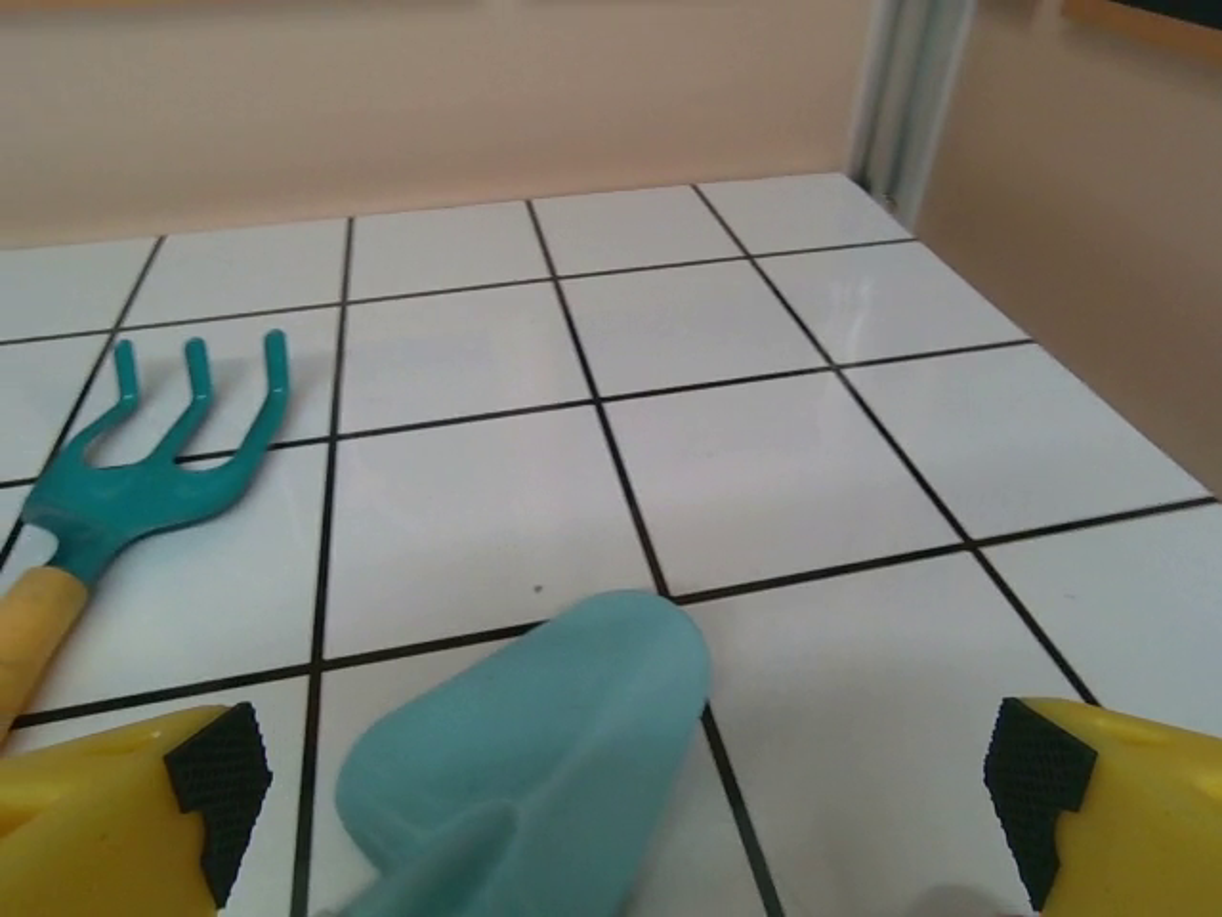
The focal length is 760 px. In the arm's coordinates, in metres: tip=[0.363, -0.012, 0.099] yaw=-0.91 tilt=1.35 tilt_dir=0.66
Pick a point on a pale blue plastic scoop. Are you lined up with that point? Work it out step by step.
Pale blue plastic scoop: at (526, 755)
Where the gripper would land if lowered straight down: below the picture
Gap right in the picture: about -0.024 m
Gap up in the picture: about 0.041 m
Picture right, in the arm's axes = (cos(yaw), sin(yaw)) = (cos(-0.91), sin(-0.91)) = (0.614, -0.790)
Picture up, in the arm's axes = (-sin(yaw), cos(yaw)) = (0.790, 0.614)
Move = gap right * picture right + gap up * picture up = -0.024 * (0.614, -0.790) + 0.041 * (0.790, 0.614) = (0.018, 0.044) m
Target = tip + move = (0.363, -0.012) + (0.018, 0.044) = (0.381, 0.032) m
Length of the move = sqrt(0.018^2 + 0.044^2) = 0.048 m
Lined up (within 0.02 m)? 0.048 >= 0.02, so no
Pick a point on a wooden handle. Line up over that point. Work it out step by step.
Wooden handle: at (29, 631)
Where the gripper would land if lowered straight down: below the picture
Gap right in the picture: about -0.156 m
Gap up in the picture: about 0.075 m
Picture right, in the arm's axes = (cos(yaw), sin(yaw)) = (cos(-0.91), sin(-0.91)) = (0.614, -0.790)
Picture up, in the arm's axes = (-sin(yaw), cos(yaw)) = (0.790, 0.614)
Move = gap right * picture right + gap up * picture up = -0.156 * (0.614, -0.790) + 0.075 * (0.790, 0.614) = (-0.037, 0.169) m
Target = tip + move = (0.363, -0.012) + (-0.037, 0.169) = (0.326, 0.157) m
Length of the move = sqrt((-0.037)^2 + 0.169^2) = 0.173 m
Lined up before the move (within 0.02 m)? 0.173 >= 0.02, so no
